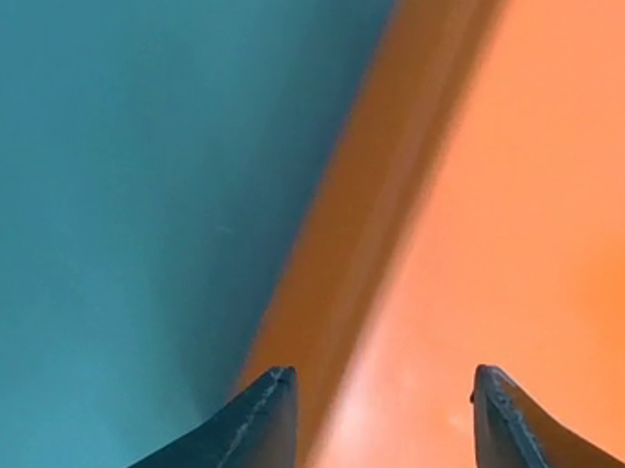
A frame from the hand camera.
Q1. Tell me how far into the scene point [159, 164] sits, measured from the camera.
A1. 24.5 centimetres.

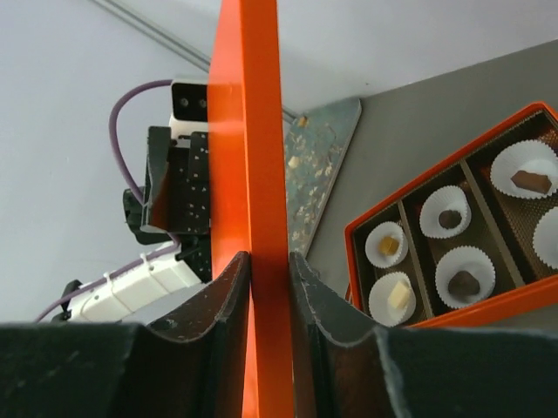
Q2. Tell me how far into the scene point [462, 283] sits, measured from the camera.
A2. 41.1 centimetres.

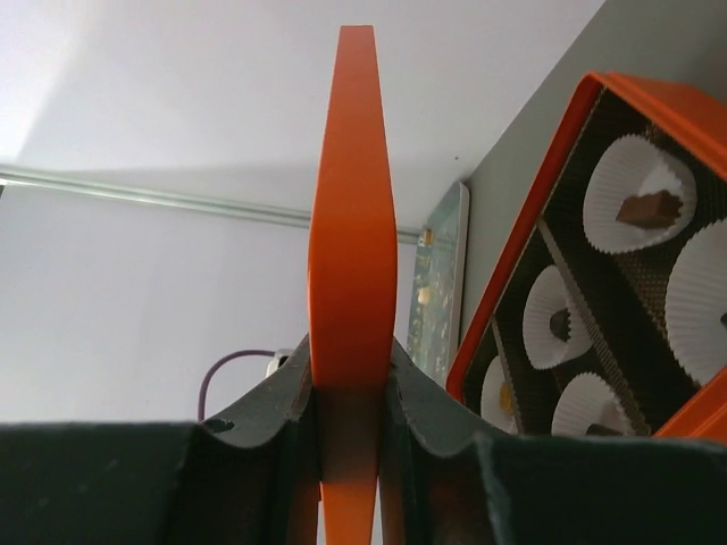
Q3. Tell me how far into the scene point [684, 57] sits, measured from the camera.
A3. 27.1 centimetres.

